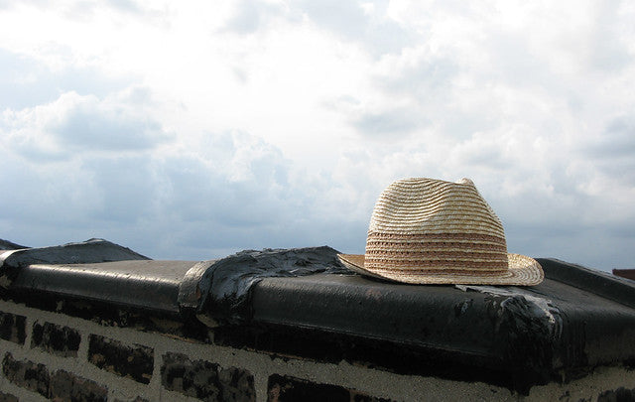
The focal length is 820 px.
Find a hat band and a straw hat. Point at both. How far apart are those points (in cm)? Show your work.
Hat band: at (437, 252), depth ≈ 114.2 cm
Straw hat: at (440, 238), depth ≈ 115.1 cm
Gap in the image plane ≈ 2.0 cm
Depth gap = 115.1 - 114.2 = 0.9 cm
Straight-line distance = √(gap in the image plane² + depth gap²) = √(2.0² + 0.9²) = 2.2 cm
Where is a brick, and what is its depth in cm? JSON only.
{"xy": [121, 358], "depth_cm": 129.1}
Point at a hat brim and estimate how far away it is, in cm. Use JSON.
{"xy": [510, 277], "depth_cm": 116.9}
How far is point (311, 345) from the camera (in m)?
1.043
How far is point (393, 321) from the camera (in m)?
0.935
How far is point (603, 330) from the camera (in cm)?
100.8
